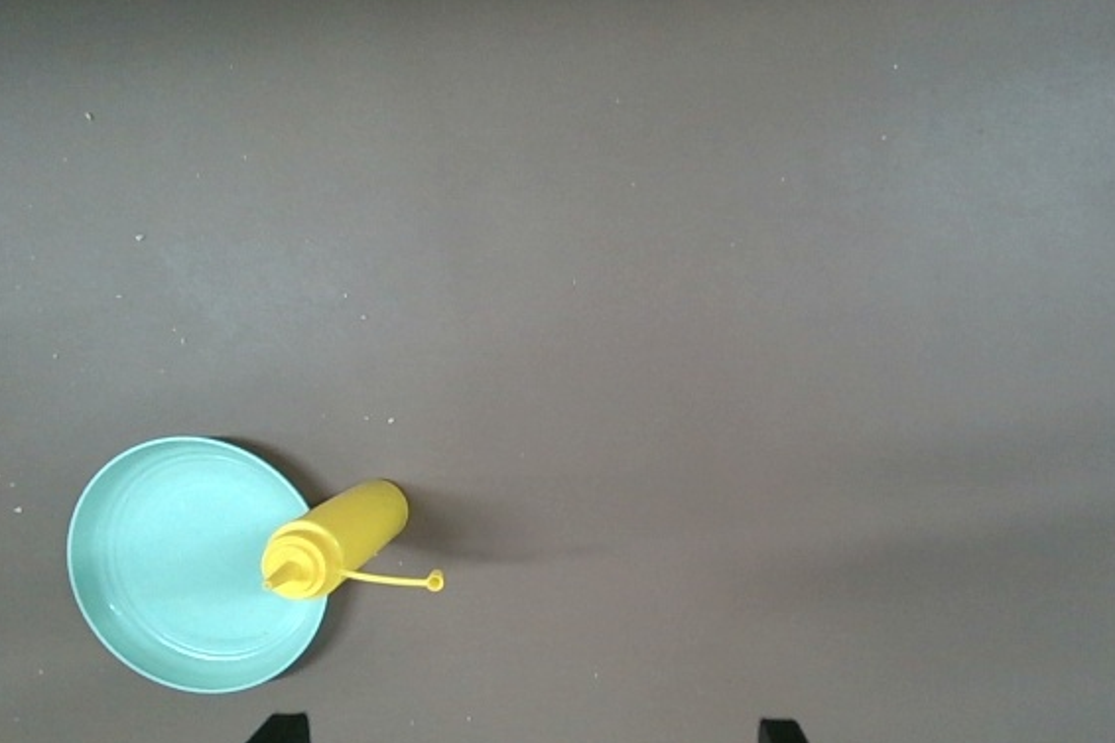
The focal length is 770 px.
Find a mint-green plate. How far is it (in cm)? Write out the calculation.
Location: (174, 523)
Endpoints: (165, 438), (220, 692)
Apparent size = sqrt((220 - 165)**2 + (692 - 438)**2) = 260 px
Physical size ~ 19.8 cm
Distance = focal length * physical size / apparent size = 770 * 19.8 / 260 = 58.6 cm
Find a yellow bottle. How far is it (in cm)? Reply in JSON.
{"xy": [322, 548], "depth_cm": 43.1}
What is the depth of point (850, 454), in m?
0.555
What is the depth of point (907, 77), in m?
0.512
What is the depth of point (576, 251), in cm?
53.9
